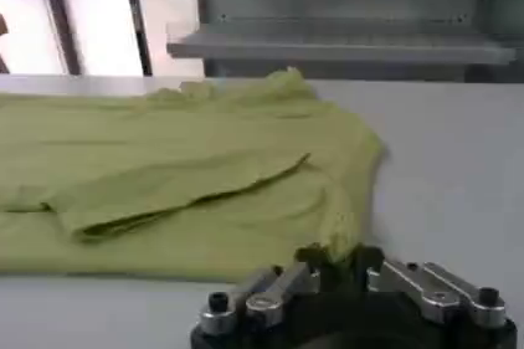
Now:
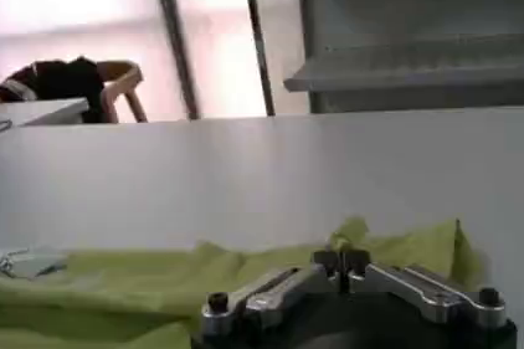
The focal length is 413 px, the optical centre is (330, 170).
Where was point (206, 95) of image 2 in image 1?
[91, 55]
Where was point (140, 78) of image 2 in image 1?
[4, 30]
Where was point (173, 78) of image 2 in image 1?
[50, 34]
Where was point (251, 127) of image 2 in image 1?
[90, 85]
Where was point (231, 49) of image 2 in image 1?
[120, 6]
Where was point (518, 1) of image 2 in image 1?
out of view
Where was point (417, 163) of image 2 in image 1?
[254, 131]
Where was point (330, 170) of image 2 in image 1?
[155, 135]
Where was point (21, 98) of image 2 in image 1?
out of view
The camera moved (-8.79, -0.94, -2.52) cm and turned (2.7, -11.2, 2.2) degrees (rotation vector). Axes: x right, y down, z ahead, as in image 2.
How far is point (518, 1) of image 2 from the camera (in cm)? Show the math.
Same point in image 1: out of view, so can't triangulate
Depth by eye ~ 130.0 cm
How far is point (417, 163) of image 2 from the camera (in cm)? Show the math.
Same point in image 1: (254, 131)
Lens distortion: small
Without the rotation = (254, 131) rotated by (-2.7, 11.2, -2.2) degrees = (335, 152)
Disparity in x = 335 - 417 = -82 px
Pixels from centre = 335 - 330 = 5 px
Depth = (focal length * move right - pixels from centre * move ahead) / disparity = (413 * (-8.79) - 5 * (-2.52)) / (-82) = (-3630.27 - (-12.6)) / (-82) = -3617.67 / (-82) = 44.1 cm
